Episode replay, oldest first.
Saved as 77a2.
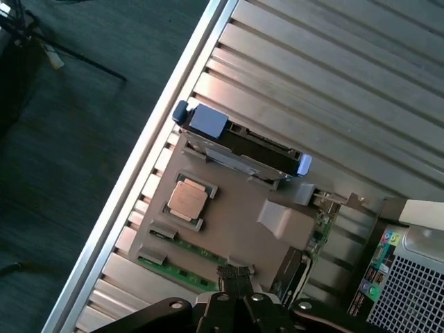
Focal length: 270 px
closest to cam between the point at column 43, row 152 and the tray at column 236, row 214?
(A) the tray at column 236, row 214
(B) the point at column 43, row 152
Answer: (A)
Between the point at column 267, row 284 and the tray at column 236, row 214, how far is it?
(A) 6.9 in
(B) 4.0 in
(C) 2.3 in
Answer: (B)
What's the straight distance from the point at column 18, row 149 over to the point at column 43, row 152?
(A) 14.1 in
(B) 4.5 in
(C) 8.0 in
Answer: (B)
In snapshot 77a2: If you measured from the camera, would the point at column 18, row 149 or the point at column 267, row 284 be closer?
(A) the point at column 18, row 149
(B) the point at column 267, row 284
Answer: (B)
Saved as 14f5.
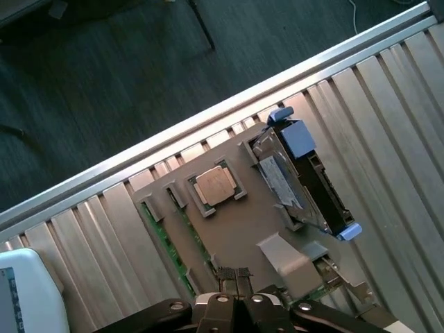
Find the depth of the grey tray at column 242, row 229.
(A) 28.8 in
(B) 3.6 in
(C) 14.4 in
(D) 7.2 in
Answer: (C)
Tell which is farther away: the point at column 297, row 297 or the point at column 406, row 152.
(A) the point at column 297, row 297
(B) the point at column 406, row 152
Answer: (B)
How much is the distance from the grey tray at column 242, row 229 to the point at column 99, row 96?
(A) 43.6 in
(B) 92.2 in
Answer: (A)
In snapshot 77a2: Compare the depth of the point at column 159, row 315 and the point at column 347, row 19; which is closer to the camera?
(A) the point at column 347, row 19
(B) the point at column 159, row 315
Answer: (B)
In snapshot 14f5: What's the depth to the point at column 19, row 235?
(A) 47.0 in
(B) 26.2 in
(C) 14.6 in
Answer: (C)
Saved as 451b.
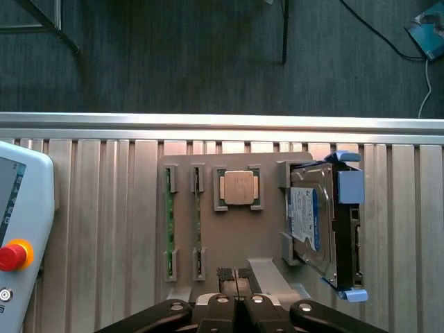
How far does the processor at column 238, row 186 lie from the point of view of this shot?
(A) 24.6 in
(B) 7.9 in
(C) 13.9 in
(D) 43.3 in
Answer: (C)
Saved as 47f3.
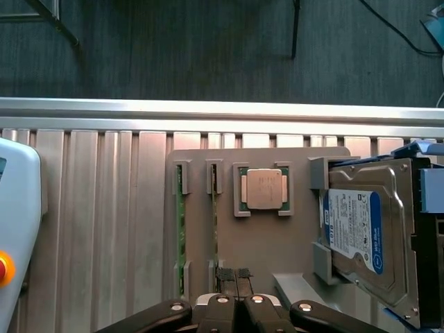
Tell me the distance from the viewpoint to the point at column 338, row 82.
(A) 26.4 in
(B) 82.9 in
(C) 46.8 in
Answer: (C)
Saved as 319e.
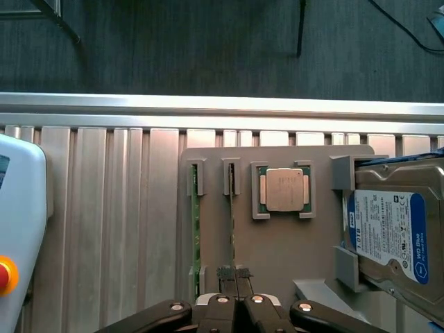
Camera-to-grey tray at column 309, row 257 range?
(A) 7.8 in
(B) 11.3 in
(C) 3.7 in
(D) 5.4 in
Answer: (B)
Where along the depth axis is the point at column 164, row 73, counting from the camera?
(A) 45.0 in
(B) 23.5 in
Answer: (A)
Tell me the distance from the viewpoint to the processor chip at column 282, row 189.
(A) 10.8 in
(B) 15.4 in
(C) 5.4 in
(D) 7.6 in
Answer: (A)
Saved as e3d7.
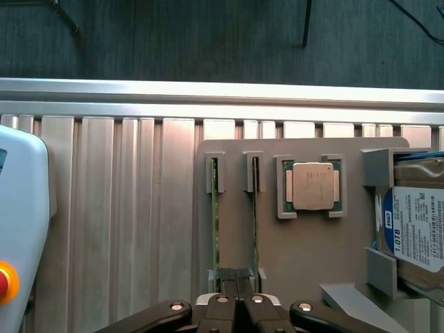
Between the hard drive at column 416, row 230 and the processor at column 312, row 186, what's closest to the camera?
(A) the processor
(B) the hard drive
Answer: (B)
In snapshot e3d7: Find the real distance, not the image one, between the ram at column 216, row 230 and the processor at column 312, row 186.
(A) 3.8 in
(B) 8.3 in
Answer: (A)
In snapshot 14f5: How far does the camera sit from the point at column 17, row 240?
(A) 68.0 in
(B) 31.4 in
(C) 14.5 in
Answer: (C)
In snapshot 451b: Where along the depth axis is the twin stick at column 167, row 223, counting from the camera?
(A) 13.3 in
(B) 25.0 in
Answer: (A)
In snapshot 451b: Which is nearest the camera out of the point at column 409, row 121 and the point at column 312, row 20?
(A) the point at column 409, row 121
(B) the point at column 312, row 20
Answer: (A)
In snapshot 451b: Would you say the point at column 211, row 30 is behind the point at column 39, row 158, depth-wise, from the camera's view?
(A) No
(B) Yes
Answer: (B)
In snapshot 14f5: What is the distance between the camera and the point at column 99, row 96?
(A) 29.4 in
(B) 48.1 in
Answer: (B)
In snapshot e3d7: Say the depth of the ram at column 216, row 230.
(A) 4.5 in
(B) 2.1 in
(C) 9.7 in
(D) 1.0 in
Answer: (C)
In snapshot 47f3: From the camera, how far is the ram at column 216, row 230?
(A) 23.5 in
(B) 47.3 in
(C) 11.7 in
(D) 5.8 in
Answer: (C)
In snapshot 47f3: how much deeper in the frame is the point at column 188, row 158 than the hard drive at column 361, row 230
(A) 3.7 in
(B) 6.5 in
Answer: (A)
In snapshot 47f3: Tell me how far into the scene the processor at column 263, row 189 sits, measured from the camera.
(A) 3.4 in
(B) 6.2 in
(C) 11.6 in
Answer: (C)
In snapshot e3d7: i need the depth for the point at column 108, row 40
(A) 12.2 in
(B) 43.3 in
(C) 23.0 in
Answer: (B)
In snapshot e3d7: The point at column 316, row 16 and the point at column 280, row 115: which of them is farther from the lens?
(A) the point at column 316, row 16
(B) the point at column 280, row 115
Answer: (A)
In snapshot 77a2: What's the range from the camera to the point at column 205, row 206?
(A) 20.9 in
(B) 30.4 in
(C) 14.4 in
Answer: (C)
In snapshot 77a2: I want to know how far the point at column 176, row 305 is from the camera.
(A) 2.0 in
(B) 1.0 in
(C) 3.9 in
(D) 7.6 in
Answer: (C)
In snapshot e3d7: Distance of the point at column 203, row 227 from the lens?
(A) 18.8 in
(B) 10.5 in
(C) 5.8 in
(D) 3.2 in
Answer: (B)
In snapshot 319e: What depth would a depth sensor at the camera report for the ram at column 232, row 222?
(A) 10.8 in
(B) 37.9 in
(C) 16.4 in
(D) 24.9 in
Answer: (A)
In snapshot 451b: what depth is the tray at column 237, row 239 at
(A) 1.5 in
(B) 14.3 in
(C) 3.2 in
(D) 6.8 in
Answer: (B)
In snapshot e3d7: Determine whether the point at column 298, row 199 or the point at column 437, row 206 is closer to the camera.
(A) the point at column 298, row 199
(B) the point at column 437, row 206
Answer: (B)
